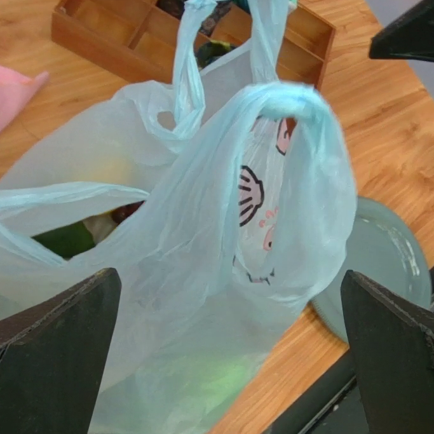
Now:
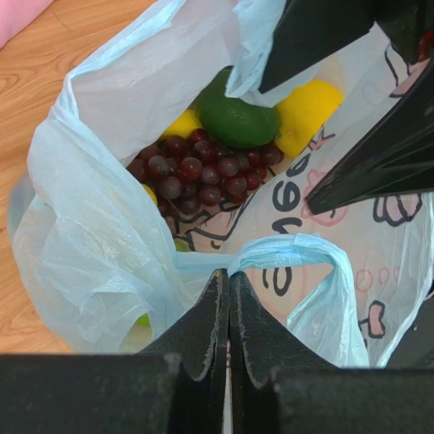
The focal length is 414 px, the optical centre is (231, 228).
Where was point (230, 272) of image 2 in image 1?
moved
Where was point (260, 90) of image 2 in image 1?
moved
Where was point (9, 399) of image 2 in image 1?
on the gripper
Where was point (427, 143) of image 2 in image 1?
moved
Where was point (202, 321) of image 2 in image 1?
on the gripper
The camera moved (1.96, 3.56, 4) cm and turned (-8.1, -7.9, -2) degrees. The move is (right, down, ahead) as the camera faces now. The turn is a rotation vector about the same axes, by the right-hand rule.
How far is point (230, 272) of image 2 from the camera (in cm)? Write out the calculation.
Same point in image 1: it moved, so can't triangulate
Depth by eye ≈ 14.3 cm
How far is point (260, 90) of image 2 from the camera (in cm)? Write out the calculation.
Same point in image 1: it moved, so can't triangulate
Depth by eye ≈ 23.2 cm
